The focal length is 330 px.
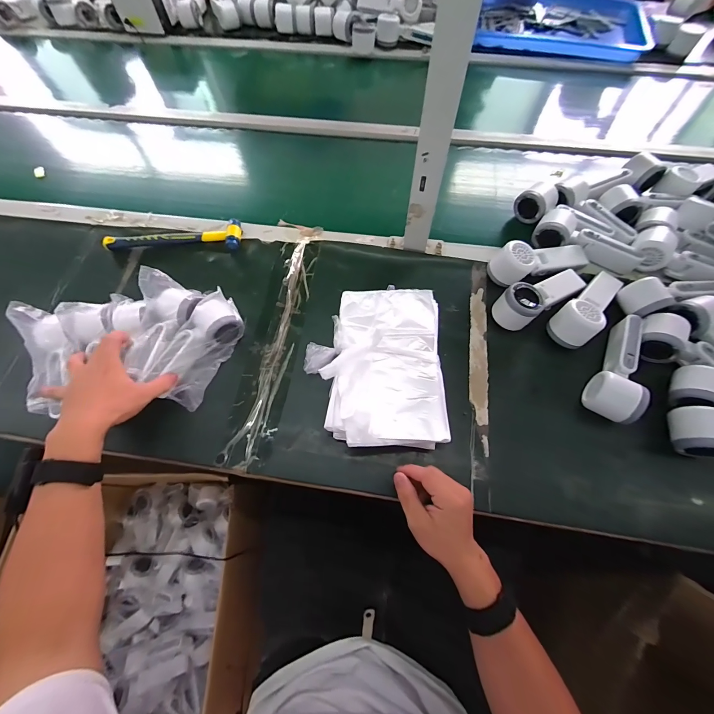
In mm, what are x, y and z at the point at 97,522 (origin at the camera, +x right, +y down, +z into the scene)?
(-286, 182, 362)

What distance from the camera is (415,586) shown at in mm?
547

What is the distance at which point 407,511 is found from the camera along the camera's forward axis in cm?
38.1

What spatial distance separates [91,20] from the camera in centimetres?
96.0

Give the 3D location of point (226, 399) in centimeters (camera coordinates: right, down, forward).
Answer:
(-19.1, 6.3, 48.4)

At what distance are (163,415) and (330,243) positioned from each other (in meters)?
0.390

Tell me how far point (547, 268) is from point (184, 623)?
1.102 metres

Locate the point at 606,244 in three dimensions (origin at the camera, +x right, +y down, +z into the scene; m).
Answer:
(0.407, -0.184, 0.538)

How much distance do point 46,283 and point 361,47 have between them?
94.1cm

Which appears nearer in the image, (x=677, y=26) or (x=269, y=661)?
(x=269, y=661)

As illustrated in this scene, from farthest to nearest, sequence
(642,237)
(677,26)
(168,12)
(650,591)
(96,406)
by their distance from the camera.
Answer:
(168,12), (677,26), (642,237), (650,591), (96,406)

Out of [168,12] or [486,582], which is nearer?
[486,582]

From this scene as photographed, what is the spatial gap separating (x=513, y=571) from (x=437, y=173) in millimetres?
741

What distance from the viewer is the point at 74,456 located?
0.362 metres

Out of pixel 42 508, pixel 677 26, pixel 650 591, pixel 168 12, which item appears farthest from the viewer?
pixel 168 12

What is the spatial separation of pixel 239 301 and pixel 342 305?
190 millimetres

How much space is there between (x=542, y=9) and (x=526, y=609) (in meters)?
1.524

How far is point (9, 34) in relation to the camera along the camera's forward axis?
0.976 metres

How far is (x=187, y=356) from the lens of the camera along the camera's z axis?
484mm

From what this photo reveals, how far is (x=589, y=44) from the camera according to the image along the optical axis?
2.904 feet

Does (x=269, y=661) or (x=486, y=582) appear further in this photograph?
(x=269, y=661)

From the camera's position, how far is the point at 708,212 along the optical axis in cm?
54.8

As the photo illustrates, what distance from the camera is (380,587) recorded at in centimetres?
55.0
